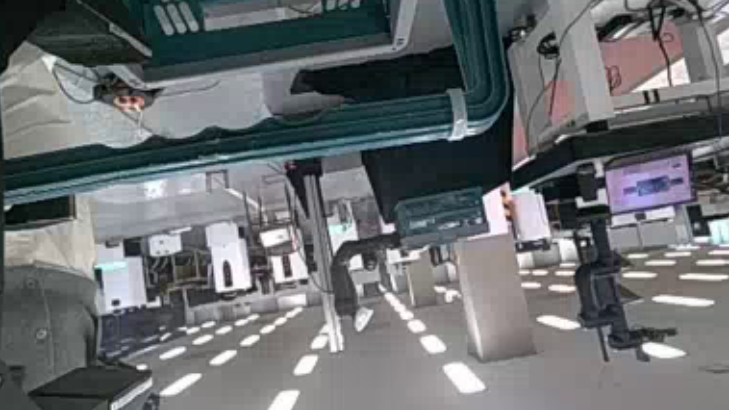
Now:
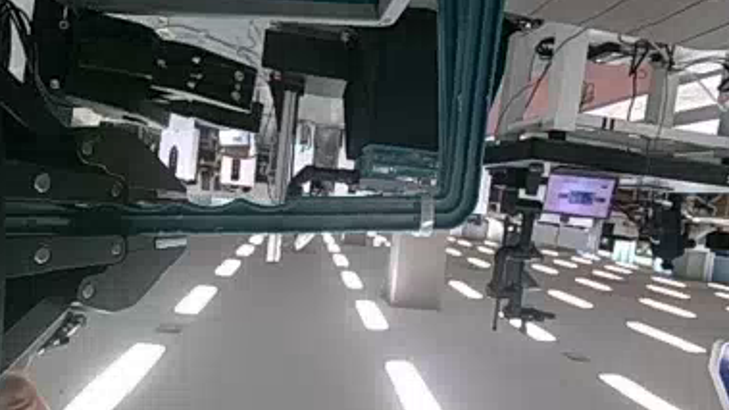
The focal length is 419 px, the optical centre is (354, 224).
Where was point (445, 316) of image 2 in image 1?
[546, 359]
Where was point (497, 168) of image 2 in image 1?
[542, 183]
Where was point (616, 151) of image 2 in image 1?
[673, 121]
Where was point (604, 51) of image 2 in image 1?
[615, 26]
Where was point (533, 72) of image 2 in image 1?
[545, 75]
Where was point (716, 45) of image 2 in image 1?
out of view
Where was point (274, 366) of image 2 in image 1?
out of view
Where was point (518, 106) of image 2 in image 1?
[541, 114]
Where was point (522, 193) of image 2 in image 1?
[580, 202]
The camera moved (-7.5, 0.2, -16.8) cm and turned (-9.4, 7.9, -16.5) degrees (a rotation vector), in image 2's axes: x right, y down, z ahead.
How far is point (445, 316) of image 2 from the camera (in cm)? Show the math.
Match in image 1: (546, 359)
Lens distortion: small
Corrected for the turn = (546, 359) rotated by (9.4, -7.9, 16.5) degrees = (442, 319)
Shift in x = 442 - 445 = -3 px, too small to triangulate
Depth ~ 505.4 cm
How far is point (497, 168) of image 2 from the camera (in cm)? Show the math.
Match in image 1: (542, 183)
Lens distortion: small
Corrected for the turn = (542, 183) rotated by (9.4, -7.9, 16.5) degrees = (493, 163)
Shift in y = 163 - 168 = -5 px, too small to triangulate
Depth ~ 215.8 cm
